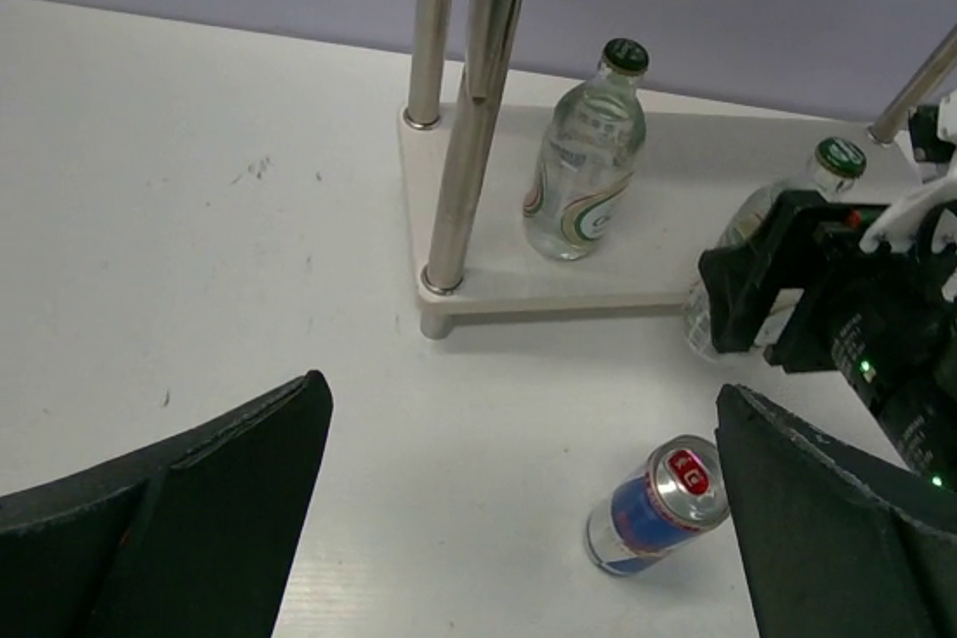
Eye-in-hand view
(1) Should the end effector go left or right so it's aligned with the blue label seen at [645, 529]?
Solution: Easy: right.
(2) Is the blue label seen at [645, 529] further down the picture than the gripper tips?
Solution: Yes.
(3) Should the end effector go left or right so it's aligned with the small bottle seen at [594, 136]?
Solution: Easy: right.
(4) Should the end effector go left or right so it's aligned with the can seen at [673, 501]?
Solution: Easy: right.
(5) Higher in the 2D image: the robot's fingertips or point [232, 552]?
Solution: In the 2D image, the robot's fingertips appear higher than point [232, 552].
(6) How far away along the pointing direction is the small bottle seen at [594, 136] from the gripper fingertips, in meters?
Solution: That'd be 0.270 meters.
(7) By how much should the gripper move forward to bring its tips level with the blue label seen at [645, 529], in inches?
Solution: Approximately 2.7 inches.
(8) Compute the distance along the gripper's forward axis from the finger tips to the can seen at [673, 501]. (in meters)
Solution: Still 0.073 meters.
